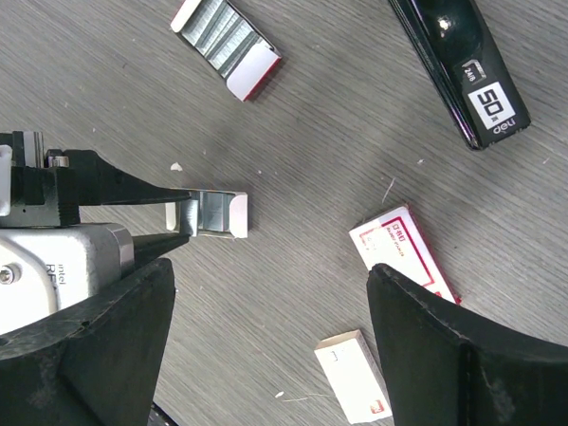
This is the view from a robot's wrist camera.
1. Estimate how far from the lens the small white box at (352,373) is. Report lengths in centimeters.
Somewhere near 25.8cm.
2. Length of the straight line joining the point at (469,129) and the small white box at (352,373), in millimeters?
Close to 161mm.
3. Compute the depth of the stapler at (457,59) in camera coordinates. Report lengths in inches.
Somewhere near 7.2in.
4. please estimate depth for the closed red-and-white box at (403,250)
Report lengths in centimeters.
About 23.4cm from the camera.
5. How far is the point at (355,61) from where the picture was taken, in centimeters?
24.3cm, roughly.
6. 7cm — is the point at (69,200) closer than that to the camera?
no
